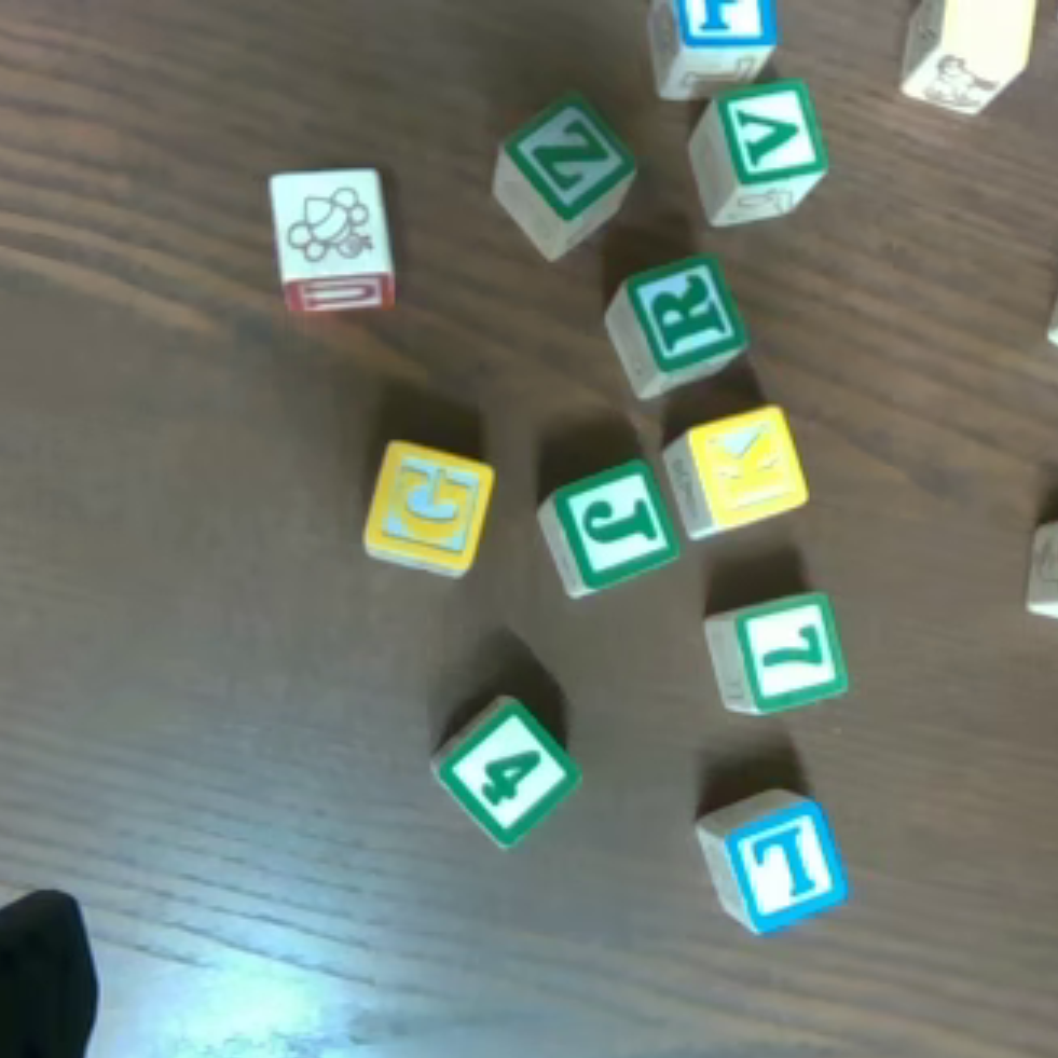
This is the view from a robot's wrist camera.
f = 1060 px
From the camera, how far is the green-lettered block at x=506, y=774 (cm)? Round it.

Roughly 29 cm.

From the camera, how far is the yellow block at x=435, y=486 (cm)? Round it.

Roughly 29 cm.

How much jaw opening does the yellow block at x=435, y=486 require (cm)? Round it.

Somewhere near 3 cm.

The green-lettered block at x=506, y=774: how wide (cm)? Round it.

Around 3 cm across.

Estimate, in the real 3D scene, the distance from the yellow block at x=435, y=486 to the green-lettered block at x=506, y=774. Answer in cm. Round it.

Approximately 8 cm.

